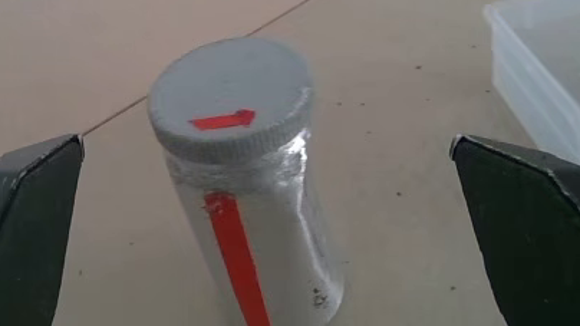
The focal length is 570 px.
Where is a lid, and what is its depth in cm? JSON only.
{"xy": [233, 101], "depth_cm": 15.8}
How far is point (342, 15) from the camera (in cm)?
38.5
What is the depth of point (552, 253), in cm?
7.5
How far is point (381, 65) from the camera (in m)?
0.334
